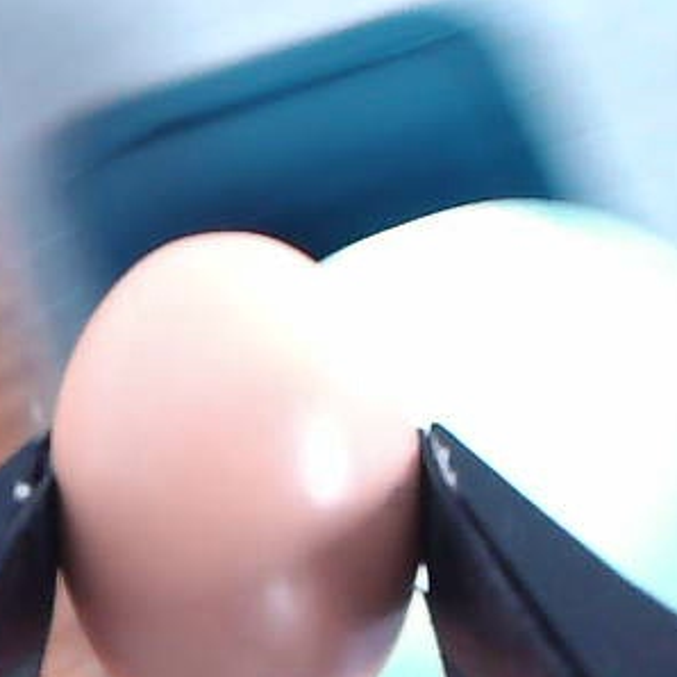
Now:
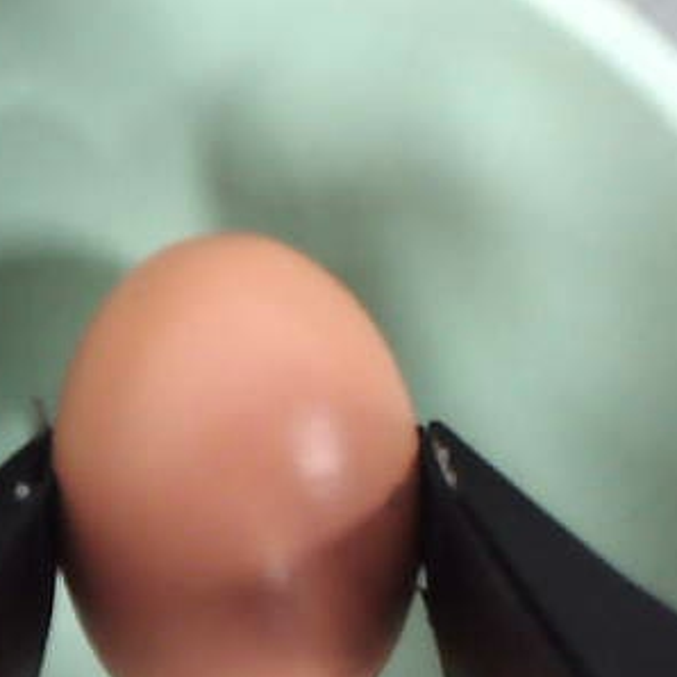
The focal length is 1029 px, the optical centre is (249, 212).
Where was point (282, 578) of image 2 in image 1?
moved
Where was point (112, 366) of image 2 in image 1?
moved
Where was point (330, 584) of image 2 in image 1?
moved
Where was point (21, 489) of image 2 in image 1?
on the gripper
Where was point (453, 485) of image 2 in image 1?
on the gripper
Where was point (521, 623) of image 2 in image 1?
on the gripper
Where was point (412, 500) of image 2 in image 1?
on the gripper
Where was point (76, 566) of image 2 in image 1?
on the gripper
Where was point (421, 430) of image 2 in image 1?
on the gripper
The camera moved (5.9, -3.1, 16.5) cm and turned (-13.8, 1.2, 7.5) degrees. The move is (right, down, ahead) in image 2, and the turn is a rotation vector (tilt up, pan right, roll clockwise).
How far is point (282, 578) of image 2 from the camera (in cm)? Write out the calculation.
Match in image 1: it moved, so can't triangulate
Depth by eye: about 10.3 cm
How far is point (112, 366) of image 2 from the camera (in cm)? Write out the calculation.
Match in image 1: it moved, so can't triangulate
Depth by eye: about 11.1 cm
